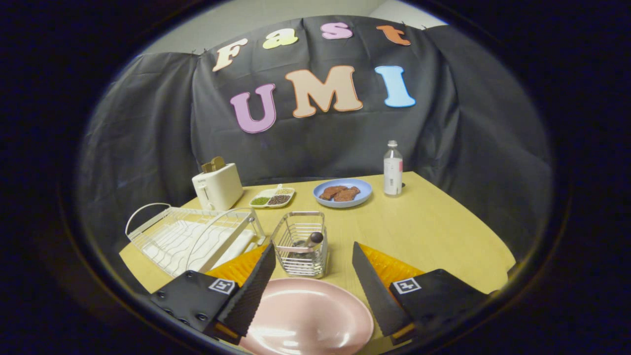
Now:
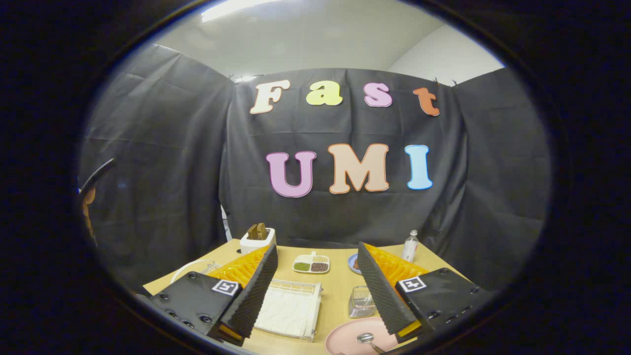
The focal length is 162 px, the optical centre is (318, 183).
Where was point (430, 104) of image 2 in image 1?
[397, 37]
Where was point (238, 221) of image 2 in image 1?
hidden
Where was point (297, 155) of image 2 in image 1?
[256, 90]
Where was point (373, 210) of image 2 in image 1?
[349, 134]
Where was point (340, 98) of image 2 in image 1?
[295, 38]
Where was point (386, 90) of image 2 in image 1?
[345, 27]
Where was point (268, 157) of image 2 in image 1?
[231, 100]
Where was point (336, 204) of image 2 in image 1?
[306, 131]
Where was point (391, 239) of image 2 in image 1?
[376, 167]
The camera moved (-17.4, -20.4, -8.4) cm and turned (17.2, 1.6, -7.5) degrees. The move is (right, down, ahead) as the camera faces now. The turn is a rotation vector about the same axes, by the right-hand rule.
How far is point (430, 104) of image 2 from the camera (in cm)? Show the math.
Same point in image 1: (397, 37)
Lens distortion: too large to triangulate
Estimated depth ~ 80.5 cm
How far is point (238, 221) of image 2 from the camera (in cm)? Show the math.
Same point in image 1: hidden, so can't triangulate
Estimated depth ~ 102.0 cm
